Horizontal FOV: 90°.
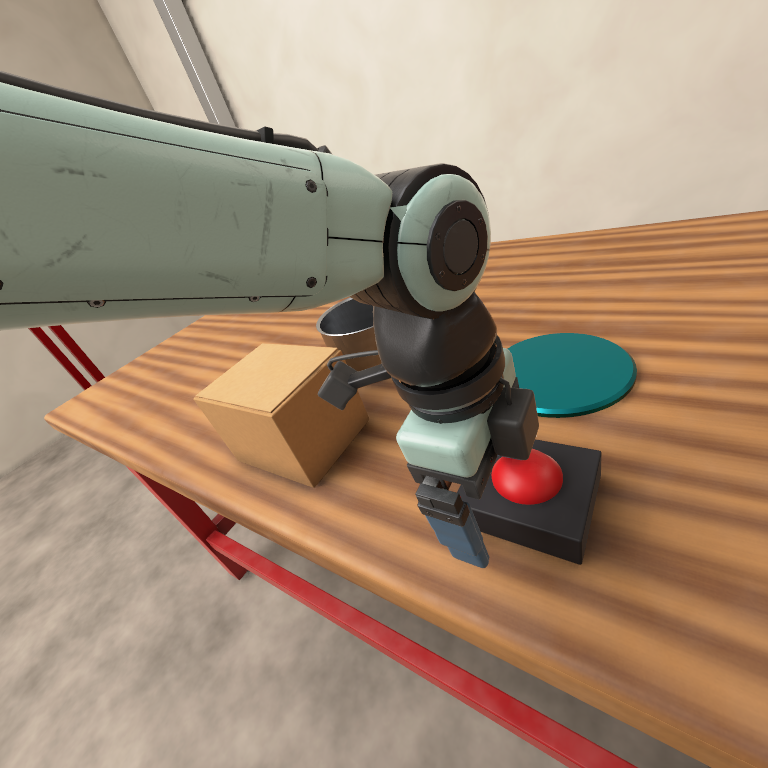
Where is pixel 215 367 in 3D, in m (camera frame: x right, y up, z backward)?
(-0.384, 0.038, -0.877)

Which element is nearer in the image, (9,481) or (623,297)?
(623,297)

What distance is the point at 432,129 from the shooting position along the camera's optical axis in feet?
6.856

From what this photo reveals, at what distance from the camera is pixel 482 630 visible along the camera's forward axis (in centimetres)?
30.2

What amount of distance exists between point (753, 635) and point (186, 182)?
0.397 m

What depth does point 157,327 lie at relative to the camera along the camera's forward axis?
321.2 centimetres

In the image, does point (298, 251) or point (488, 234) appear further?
point (488, 234)

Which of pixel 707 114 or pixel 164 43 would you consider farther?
pixel 164 43

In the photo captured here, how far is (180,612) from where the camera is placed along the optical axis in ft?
4.330

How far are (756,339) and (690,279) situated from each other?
18.4 centimetres

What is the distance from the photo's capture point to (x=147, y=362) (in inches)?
41.07

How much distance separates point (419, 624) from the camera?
1068mm

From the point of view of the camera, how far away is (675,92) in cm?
154.7

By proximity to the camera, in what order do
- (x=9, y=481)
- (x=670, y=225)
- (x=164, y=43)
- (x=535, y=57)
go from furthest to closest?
1. (x=164, y=43)
2. (x=9, y=481)
3. (x=535, y=57)
4. (x=670, y=225)

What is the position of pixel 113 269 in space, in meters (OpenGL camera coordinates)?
(-0.073, 0.031, -0.104)

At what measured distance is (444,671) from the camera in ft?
2.492

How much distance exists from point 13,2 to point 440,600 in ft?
13.071

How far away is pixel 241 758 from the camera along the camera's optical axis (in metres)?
0.941

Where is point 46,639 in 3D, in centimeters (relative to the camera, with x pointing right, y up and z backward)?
(-122.2, -92.5, -139.1)

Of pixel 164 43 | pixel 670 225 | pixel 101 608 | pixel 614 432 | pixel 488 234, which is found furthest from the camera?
pixel 164 43

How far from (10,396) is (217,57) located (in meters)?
2.586

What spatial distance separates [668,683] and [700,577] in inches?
3.23

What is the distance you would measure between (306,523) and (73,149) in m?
0.403
